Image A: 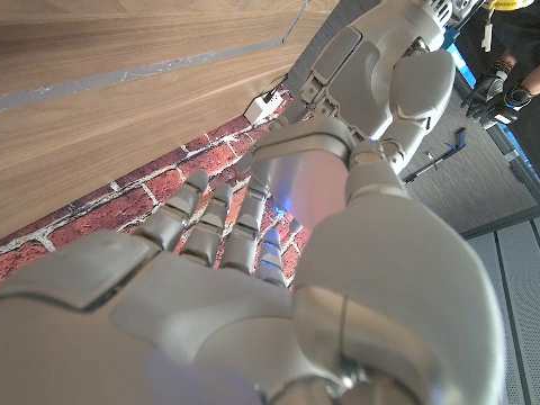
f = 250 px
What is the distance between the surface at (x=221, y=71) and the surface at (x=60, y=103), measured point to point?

11.9in.

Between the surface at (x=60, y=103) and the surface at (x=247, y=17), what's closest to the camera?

The surface at (x=60, y=103).

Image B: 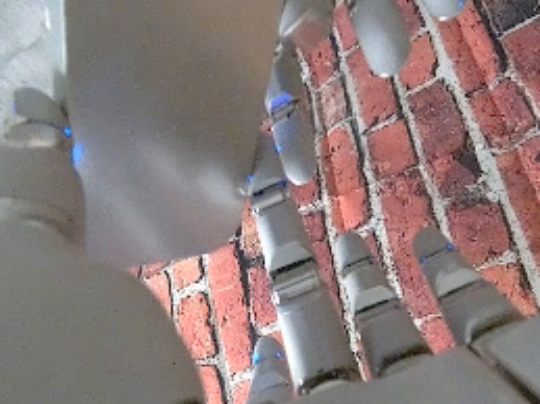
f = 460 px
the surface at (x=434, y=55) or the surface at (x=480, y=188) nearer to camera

The surface at (x=480, y=188).

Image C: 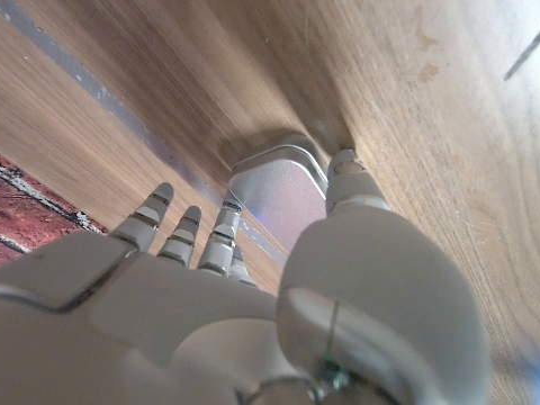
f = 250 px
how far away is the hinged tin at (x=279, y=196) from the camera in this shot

6.3in.

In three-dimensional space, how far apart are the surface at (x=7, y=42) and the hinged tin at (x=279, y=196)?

8.3in.

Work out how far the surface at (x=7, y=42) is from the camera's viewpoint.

6.1in.

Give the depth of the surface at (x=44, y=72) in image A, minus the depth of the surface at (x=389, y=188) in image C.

3.2in.

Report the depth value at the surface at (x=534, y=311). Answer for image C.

8.4in.

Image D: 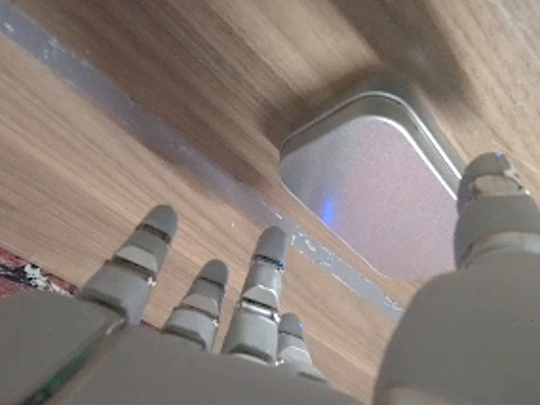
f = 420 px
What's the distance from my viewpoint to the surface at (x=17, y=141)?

10.1in.

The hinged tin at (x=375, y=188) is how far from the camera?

6.6in.

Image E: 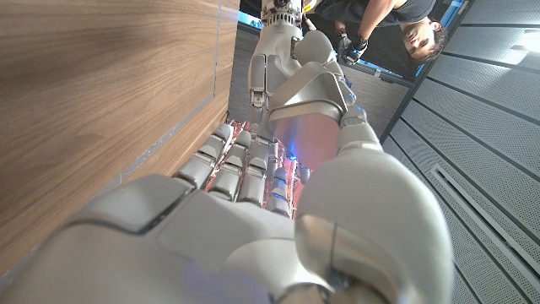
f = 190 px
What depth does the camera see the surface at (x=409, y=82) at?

69.5in.

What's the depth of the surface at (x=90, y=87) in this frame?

9.0in.

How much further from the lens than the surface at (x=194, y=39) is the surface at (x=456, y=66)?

40.9in.

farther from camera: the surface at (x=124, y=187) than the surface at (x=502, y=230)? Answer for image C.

Yes.

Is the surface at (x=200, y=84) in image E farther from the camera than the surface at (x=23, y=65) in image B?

No.

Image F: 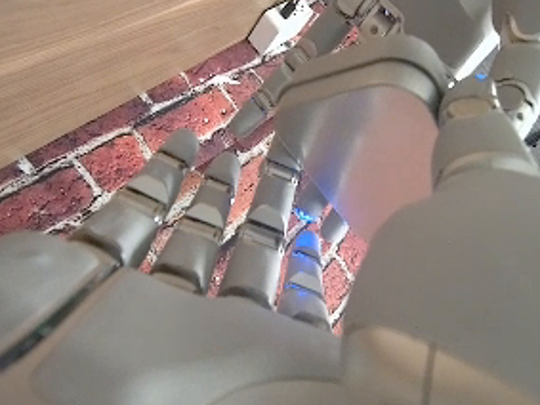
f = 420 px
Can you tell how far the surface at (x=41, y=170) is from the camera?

21.3in.

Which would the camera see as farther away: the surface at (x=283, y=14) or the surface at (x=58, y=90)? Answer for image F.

The surface at (x=283, y=14).

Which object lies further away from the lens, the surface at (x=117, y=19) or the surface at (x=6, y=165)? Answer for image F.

The surface at (x=6, y=165).

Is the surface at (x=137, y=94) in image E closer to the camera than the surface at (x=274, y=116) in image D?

No.

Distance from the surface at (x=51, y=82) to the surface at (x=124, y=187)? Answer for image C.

4.3in.

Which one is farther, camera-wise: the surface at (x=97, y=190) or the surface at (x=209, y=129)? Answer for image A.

The surface at (x=209, y=129).

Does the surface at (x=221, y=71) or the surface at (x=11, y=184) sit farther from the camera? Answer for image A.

The surface at (x=221, y=71).

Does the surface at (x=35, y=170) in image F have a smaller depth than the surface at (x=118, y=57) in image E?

No.

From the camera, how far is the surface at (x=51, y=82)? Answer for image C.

6.8in.

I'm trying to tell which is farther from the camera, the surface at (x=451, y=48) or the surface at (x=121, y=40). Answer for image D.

The surface at (x=121, y=40).

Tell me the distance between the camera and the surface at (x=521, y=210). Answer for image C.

5.9in.

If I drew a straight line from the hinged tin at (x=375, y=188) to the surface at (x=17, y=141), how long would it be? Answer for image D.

8.1in.

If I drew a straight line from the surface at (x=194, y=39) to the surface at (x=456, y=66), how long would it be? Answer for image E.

78.0in.

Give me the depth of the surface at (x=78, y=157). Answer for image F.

22.6in.

